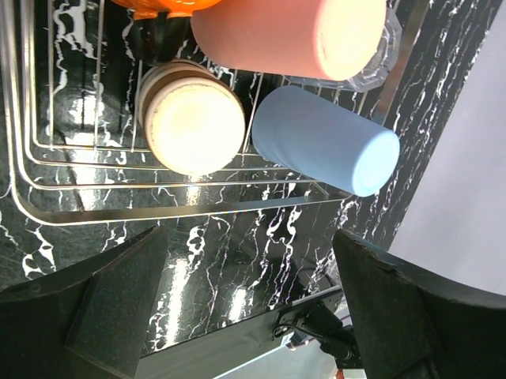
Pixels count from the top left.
(1) In a swap of the mug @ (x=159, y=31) and the blue cup, is the blue cup's trip across the image toward the right or left?
Solution: Left
(2) If this photo were rotated a quarter turn anticlockwise, which part would the mug end up in, bottom or top?
Solution: Bottom
(3) If each object's y is its pixel distance from the top edge of the image, which is farther from zero, the mug or the blue cup?
Solution: The blue cup
(4) Suppose the image is rotated 180 degrees. Which of the mug or the blue cup would end up nearer the bottom edge?
Solution: The mug
(5) From the camera's point of view, which way should the gripper move to reach the blue cup, left or right?
Solution: Right
(6) Suppose the image were accidentally flipped top-to-bottom. On which side of centre would the dish rack @ (x=81, y=170) then be, right or left?
Solution: Left
